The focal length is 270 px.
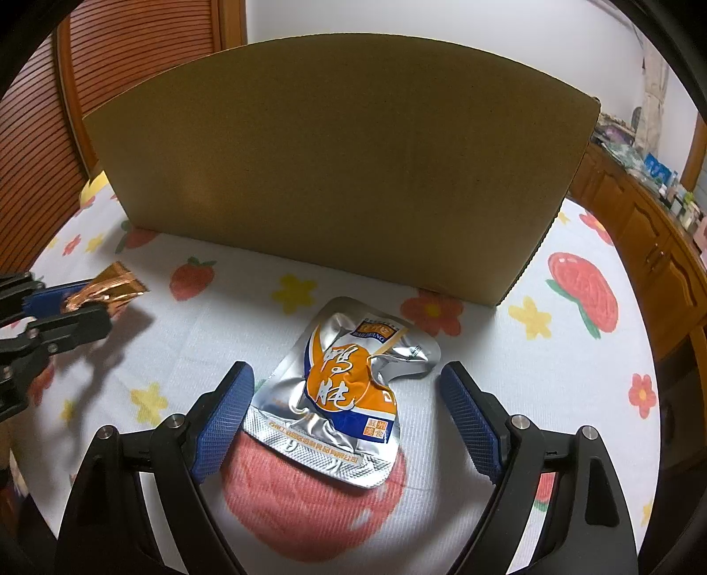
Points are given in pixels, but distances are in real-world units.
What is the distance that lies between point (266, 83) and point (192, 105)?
4.2 cm

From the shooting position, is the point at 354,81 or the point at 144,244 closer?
the point at 354,81

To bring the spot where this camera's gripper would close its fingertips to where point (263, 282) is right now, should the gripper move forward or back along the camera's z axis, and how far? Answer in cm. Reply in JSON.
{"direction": "forward", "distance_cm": 2.3}

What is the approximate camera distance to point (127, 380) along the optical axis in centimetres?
11.0

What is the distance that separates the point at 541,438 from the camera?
0.187ft

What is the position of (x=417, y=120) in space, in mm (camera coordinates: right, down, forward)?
(24, -57, 75)

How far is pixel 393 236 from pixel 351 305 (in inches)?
1.67

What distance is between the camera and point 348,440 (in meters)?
0.089

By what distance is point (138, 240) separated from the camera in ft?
0.600

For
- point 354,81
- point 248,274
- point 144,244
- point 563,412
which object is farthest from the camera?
point 144,244

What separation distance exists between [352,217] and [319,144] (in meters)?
0.038

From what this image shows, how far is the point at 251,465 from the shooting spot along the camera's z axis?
3.63 inches

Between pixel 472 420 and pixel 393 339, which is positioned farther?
pixel 393 339

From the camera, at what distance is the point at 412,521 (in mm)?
78

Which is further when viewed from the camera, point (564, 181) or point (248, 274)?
point (248, 274)

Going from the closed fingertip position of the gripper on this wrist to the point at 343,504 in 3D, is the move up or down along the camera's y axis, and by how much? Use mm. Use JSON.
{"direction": "down", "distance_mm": 47}

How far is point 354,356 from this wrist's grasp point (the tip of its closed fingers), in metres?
0.025

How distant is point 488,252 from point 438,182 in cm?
4.2

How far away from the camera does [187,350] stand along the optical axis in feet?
0.408

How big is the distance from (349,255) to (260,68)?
10.1cm

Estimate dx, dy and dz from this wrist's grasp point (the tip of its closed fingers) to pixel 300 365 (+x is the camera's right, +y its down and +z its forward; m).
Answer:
(-0.022, -0.004, -0.010)

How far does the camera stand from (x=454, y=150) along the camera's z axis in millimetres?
80

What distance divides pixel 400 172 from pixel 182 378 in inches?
5.42

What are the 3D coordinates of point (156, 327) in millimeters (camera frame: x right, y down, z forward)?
(-112, 21, 132)

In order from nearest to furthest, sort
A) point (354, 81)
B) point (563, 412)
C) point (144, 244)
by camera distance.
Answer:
point (354, 81) → point (563, 412) → point (144, 244)

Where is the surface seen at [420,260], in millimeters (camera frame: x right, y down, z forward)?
(36, -16, 130)

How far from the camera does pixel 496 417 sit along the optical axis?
0.235 ft
